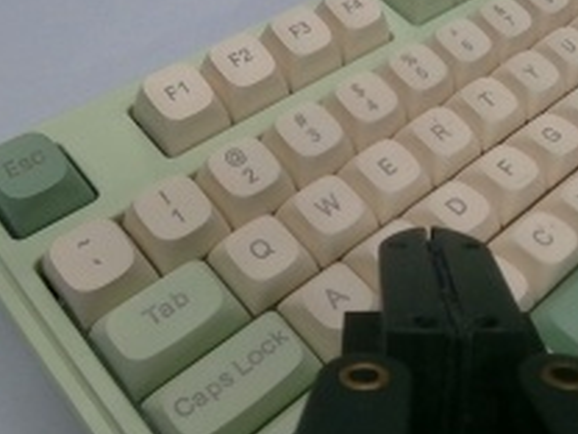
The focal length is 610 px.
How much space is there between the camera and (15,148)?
14.0 cm

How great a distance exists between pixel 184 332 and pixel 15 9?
168mm

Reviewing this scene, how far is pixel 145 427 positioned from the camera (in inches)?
4.60

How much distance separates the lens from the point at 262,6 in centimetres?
23.6

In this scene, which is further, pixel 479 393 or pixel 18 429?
pixel 18 429

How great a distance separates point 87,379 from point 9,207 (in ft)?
0.14

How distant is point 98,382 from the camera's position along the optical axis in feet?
0.40

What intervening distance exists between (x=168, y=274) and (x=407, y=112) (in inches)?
2.98

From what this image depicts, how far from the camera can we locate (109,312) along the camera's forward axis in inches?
4.87

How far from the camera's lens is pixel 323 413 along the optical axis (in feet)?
0.20

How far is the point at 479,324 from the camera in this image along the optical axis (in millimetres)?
71

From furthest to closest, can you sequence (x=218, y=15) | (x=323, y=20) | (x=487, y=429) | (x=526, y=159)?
(x=218, y=15) > (x=323, y=20) > (x=526, y=159) > (x=487, y=429)

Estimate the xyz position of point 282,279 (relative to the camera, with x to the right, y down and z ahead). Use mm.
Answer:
(-1, 13, 130)

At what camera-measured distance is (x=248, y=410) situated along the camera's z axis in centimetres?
11.3

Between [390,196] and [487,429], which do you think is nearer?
[487,429]

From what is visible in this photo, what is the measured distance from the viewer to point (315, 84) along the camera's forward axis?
0.542 ft

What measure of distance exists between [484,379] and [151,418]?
7.1cm

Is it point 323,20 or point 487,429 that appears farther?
point 323,20

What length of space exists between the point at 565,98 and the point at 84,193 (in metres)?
0.13

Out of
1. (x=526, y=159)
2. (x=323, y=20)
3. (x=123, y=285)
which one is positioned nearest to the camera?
(x=123, y=285)

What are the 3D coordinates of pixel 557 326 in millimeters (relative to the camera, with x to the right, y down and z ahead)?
(57, 23, 122)

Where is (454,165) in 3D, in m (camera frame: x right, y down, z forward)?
(0.042, -0.013, 0.150)

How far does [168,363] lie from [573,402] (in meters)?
0.08
